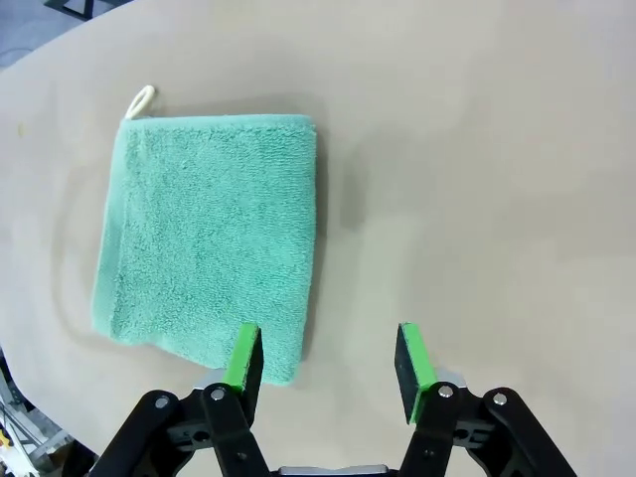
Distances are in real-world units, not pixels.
what is distance between the spot at 420,382 and the spot at 71,275
Reply in plain English. Roughly 39.2 cm in a straight line.
Find the real distance, not the image one, between the spot at 417,213 and the spot at 169,222. Reply in plain English. I'd say 18.1 cm.
Can you tell how far the spot at 71,275 is from the camera? Reply in plain English. Close to 33.9 cm.
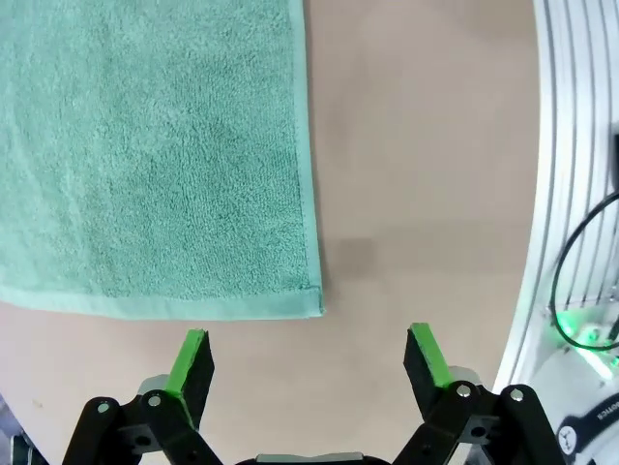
what is distance between the spot at 562,120 and the spot at 158,146
Reply in plain English. Roughly 38.0 cm in a straight line.
Find the real distance, not the image one, between the spot at 542,55 and the spot at 196,66. Reply in plain English. I'd say 32.9 cm.
Can you tell how far the spot at 196,66 is from the camera? Reply in plain English. Close to 17.5 cm.
